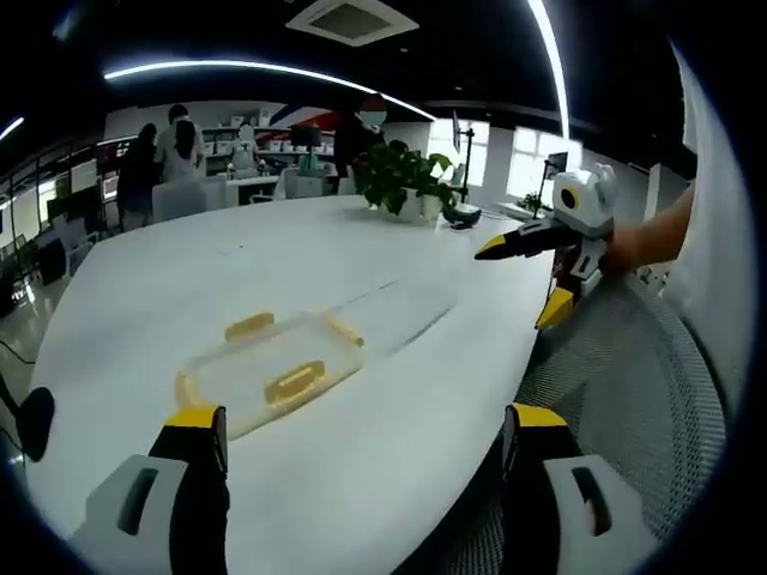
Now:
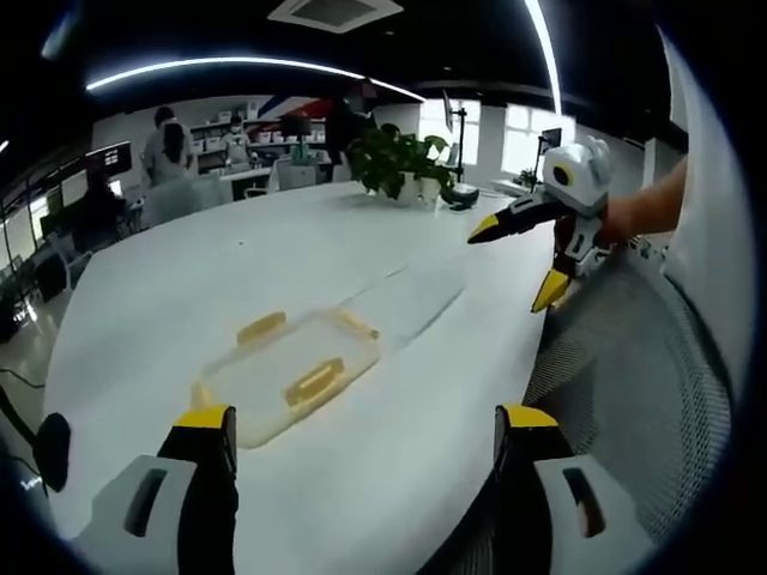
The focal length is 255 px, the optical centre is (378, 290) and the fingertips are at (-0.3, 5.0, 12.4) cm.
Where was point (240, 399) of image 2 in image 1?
[223, 393]
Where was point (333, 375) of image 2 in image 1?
[313, 377]
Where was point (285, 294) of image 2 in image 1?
[279, 296]
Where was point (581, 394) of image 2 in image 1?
[568, 415]
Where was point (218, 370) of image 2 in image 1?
[203, 365]
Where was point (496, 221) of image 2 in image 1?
[504, 240]
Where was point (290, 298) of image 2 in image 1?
[282, 301]
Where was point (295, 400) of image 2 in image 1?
[273, 397]
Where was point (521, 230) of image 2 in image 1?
[529, 253]
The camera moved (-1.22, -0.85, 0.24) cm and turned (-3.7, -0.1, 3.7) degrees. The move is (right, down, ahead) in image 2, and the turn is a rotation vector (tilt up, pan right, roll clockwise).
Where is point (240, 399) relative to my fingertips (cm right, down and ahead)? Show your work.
Match in image 1: (223, 393)
Lens distortion: too large to triangulate
Estimated depth ~ 19.6 cm
Right of the camera ~ -12.7 cm
Down from the camera ~ 10.0 cm
Offset = (right, down, depth) - fingertips = (-12.7, 10.0, 19.6) - (-0.3, 5.0, 12.4) = (-12.4, 5.0, 7.2) cm
Is that point where the fingertips would close? no
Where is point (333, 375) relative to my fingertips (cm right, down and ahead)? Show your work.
Match in image 1: (313, 377)
Lens distortion: too large to triangulate
Estimated depth ~ 20.9 cm
Right of the camera ~ -3.8 cm
Down from the camera ~ 7.3 cm
Offset = (right, down, depth) - fingertips = (-3.8, 7.3, 20.9) - (-0.3, 5.0, 12.4) = (-3.5, 2.3, 8.5) cm
Is that point where the fingertips would close? no
